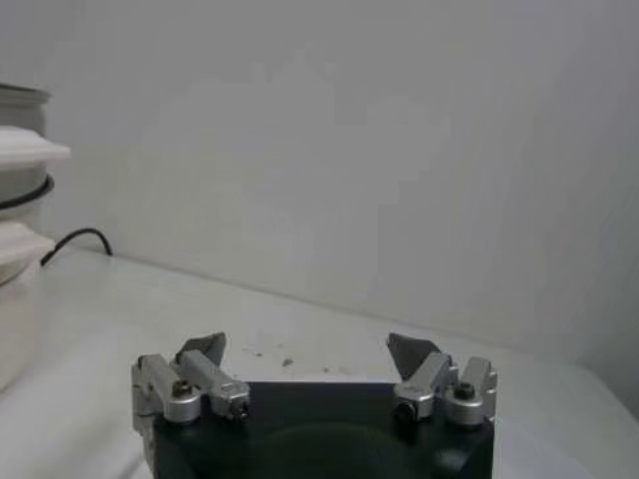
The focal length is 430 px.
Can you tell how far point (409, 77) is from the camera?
48.0 centimeters

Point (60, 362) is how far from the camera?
35.5 centimeters

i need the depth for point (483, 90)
47.1 centimeters

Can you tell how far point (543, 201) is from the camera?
48.9 centimeters

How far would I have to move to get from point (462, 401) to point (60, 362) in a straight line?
34.8 centimeters

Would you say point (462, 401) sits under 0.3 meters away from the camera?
yes

